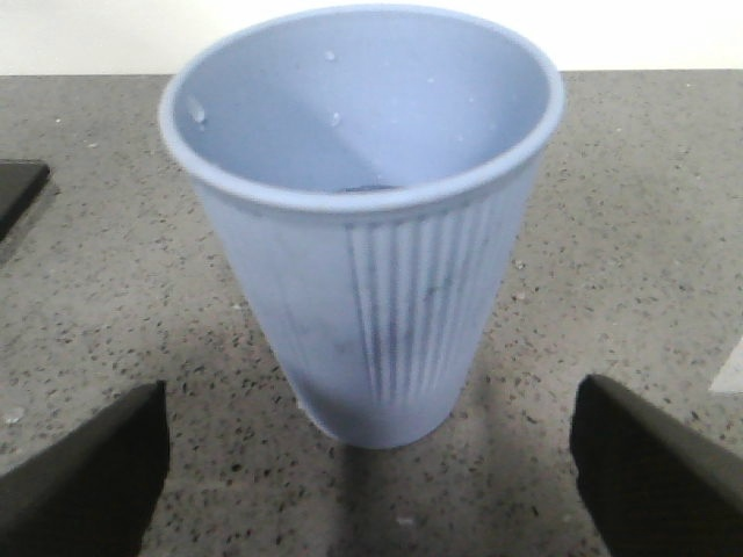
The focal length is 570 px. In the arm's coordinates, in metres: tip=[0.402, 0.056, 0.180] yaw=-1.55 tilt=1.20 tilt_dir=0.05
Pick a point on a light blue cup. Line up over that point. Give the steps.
Light blue cup: pixel (360, 144)
Going straight down, the gripper lands at: (394, 538)
Gap right in the image ≈ -0.002 m
Gap up in the image ≈ 0.080 m
Image right, in the arm's axes = (cos(yaw), sin(yaw)) = (cos(-1.55), sin(-1.55)) = (0.021, -1.000)
Image up, in the arm's axes = (-sin(yaw), cos(yaw)) = (1.000, 0.021)
Move = gap right * image right + gap up * image up = -0.002 * (0.021, -1.000) + 0.080 * (1.000, 0.021) = (0.080, 0.004) m
New position = tip + move = (0.402, 0.056) + (0.080, 0.004) = (0.482, 0.060) m
Length of the move = sqrt(0.080^2 + 0.004^2) = 0.080 m
Already lined up (within 0.02 m)? 0.080 >= 0.02, so no
